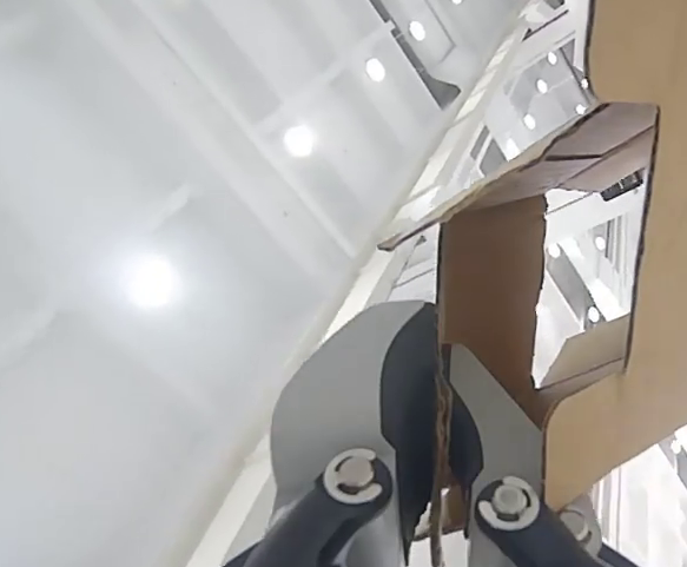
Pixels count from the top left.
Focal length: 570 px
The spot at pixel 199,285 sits 6.49 meters from the camera.
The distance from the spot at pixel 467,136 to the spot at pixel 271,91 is 2.84 meters.
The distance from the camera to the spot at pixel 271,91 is 7.38 meters.
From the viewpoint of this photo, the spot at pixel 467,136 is 8.36 meters away.
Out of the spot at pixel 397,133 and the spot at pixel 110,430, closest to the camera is the spot at pixel 110,430.
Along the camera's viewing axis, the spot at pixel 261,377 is 6.62 meters out.
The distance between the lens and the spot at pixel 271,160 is 7.24 meters.
